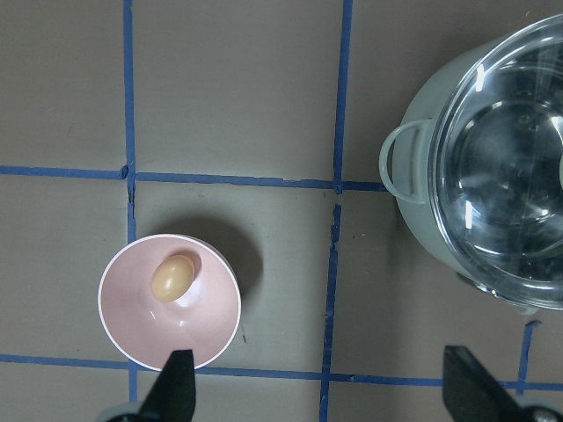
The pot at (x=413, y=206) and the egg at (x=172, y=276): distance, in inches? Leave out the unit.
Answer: 10.4
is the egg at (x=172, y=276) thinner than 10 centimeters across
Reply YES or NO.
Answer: YES
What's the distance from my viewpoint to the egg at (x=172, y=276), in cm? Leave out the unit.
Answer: 44.8
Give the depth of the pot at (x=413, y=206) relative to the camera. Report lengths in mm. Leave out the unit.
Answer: 387
